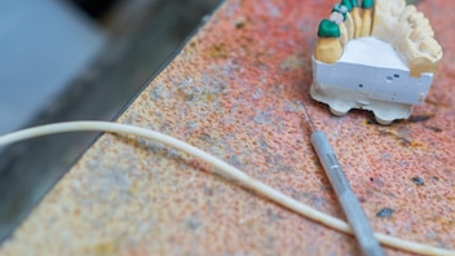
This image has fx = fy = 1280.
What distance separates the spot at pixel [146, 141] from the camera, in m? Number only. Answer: 0.593
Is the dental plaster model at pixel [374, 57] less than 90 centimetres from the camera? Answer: Yes
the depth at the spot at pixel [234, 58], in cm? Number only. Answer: 65.5
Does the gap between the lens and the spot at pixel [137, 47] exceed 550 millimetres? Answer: Yes
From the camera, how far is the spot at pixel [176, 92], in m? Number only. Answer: 0.623
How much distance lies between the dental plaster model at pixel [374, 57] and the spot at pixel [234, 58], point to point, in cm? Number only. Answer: 7.5
